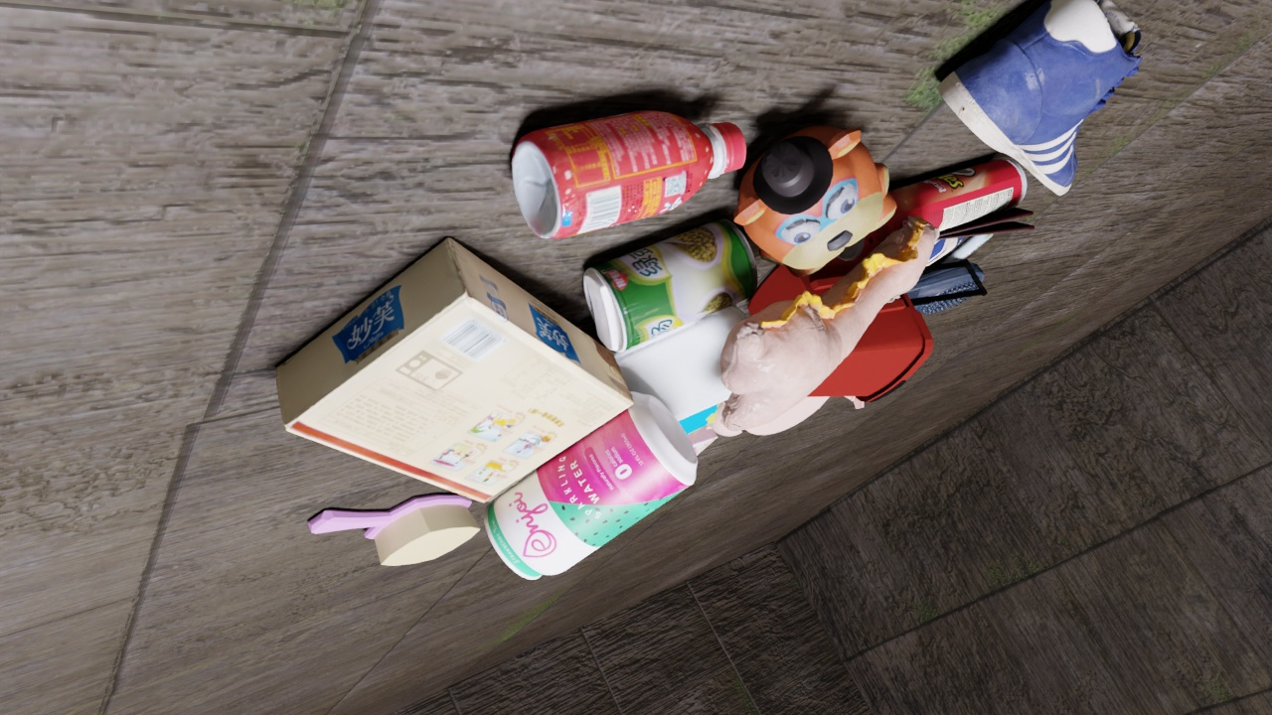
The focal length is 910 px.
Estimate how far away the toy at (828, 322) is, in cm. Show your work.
Endpoints: (716, 431), (926, 222)
Actual span: about 23.6 cm
Apparent span = sqrt((926 - 716)^2 + (431 - 222)^2) = 296 px
Distance from the camera = focal length * actual span / apparent span = 910 * 23.6 / 296 = 72.6 cm
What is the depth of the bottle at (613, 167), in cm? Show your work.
Endpoints: (513, 191), (746, 145)
Actual span: about 13.7 cm
Apparent span = sqrt((746 - 513)^2 + (191 - 145)^2) = 237 px
Distance from the camera = focal length * actual span / apparent span = 910 * 13.7 / 237 = 52.6 cm
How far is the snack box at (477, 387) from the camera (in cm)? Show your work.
Endpoints: (308, 439), (518, 284)
Actual span: about 18.3 cm
Apparent span = sqrt((518 - 308)^2 + (439 - 284)^2) = 261 px
Distance from the camera = focal length * actual span / apparent span = 910 * 18.3 / 261 = 63.8 cm
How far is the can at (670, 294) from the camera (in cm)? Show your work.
Endpoints: (591, 315), (754, 254)
Actual span: about 13.2 cm
Apparent span = sqrt((754 - 591)^2 + (315 - 254)^2) = 174 px
Distance from the camera = focal length * actual span / apparent span = 910 * 13.2 / 174 = 69.0 cm
